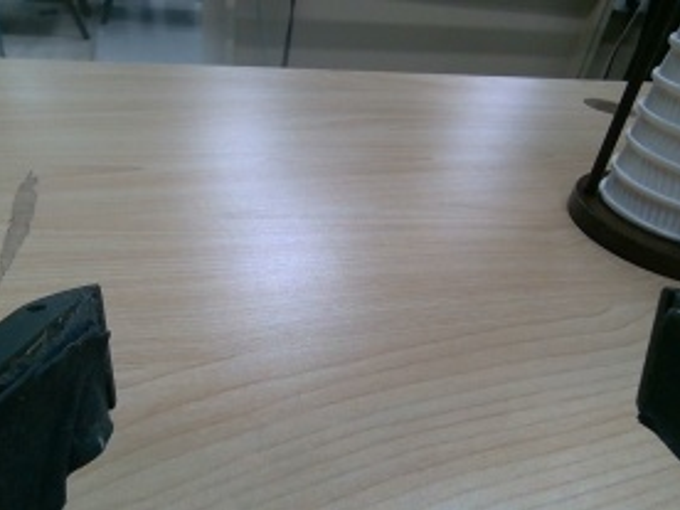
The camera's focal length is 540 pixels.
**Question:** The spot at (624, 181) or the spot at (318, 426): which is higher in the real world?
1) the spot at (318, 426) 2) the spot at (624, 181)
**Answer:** 2

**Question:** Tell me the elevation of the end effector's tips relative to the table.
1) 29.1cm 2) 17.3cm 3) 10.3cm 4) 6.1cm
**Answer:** 4

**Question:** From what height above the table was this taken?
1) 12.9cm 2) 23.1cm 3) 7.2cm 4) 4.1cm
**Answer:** 1

